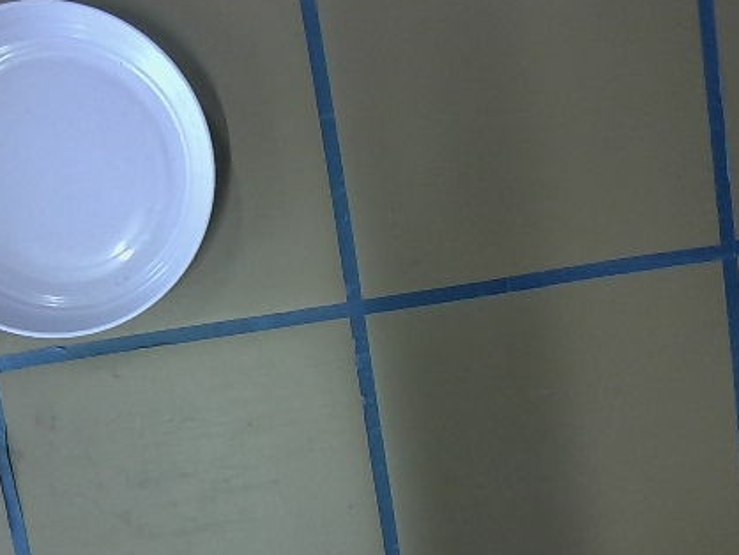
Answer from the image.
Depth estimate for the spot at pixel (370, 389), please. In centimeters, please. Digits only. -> 52.3
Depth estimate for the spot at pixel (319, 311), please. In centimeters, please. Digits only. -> 51.8
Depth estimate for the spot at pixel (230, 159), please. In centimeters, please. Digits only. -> 50.7
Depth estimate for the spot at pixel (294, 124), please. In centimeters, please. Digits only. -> 50.7
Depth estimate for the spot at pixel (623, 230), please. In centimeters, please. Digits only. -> 51.8
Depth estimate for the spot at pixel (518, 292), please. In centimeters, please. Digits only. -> 52.0
